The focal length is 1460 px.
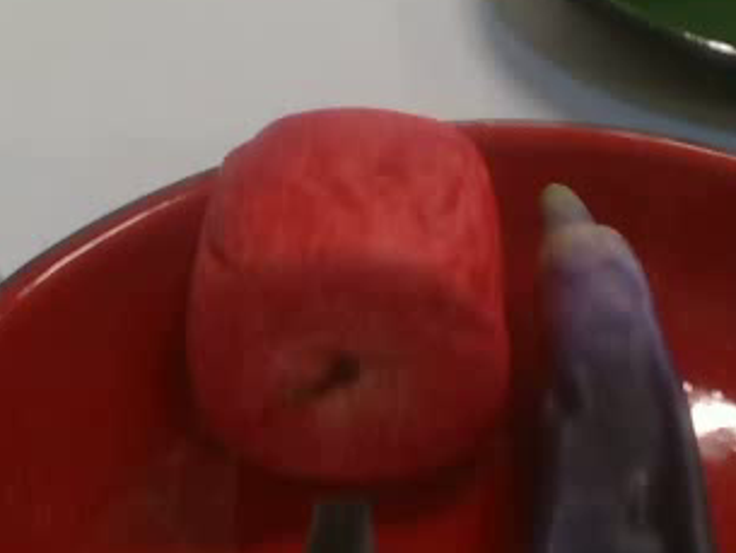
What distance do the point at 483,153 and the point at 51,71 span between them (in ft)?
0.524

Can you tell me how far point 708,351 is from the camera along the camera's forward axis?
1.074ft

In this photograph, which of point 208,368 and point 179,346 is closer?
point 208,368

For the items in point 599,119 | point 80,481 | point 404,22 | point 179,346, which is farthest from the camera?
point 404,22

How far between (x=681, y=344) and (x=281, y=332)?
0.339 feet

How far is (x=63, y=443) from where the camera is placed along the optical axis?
30.2 cm

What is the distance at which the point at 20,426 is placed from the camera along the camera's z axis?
0.297 metres

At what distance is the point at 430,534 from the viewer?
0.294 metres

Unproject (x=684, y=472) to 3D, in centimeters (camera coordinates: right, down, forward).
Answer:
(5.7, 3.5, 26.0)

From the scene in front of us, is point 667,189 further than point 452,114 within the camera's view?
No

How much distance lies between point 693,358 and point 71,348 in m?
0.137

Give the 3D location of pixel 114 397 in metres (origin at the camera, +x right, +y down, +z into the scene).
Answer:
(-0.054, 0.026, 0.312)

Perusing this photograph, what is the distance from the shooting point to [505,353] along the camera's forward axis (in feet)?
0.944

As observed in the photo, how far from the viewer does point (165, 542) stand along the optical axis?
29.4 cm

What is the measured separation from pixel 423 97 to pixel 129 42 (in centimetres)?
9.6

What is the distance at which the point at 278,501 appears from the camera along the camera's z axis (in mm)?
301

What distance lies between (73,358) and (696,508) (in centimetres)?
13.3

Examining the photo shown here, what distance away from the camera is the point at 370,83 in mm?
429

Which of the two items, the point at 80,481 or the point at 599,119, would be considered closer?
the point at 80,481

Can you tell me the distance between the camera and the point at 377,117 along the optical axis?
0.987 feet

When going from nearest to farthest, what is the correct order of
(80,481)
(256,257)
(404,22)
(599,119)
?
(256,257) → (80,481) → (599,119) → (404,22)

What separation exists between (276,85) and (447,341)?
0.172m

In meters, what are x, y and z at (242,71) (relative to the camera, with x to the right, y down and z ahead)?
(-0.037, -0.061, 0.436)
